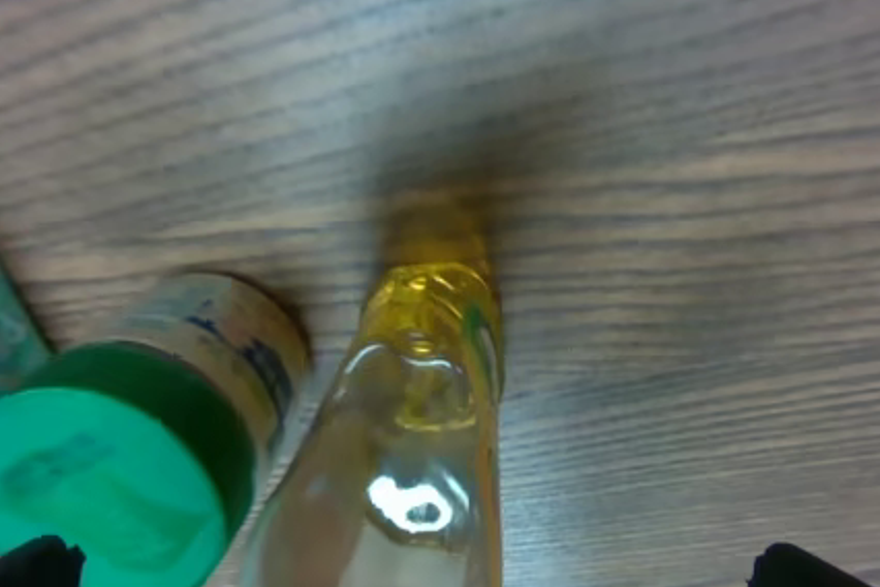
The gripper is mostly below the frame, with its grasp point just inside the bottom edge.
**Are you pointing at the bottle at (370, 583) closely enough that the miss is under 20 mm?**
Yes.

